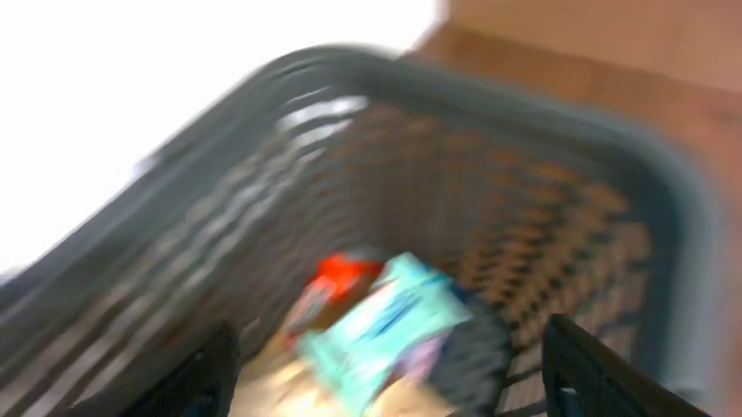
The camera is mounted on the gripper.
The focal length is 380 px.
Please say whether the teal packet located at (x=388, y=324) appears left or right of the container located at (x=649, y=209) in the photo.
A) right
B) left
B) left
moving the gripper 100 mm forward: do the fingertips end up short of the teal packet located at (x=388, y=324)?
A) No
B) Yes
B) Yes
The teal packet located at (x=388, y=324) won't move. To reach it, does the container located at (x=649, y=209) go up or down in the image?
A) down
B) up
A) down
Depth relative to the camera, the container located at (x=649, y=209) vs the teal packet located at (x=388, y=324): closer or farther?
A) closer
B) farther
A) closer
